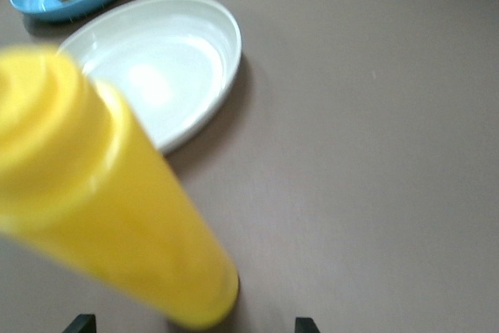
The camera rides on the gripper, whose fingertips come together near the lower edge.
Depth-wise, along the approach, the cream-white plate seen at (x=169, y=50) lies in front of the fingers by 17 cm.
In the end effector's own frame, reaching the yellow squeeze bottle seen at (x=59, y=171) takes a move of 2 cm to the left, 8 cm up and 8 cm back.
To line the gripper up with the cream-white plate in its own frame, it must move 18 cm up.
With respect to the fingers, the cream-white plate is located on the left.
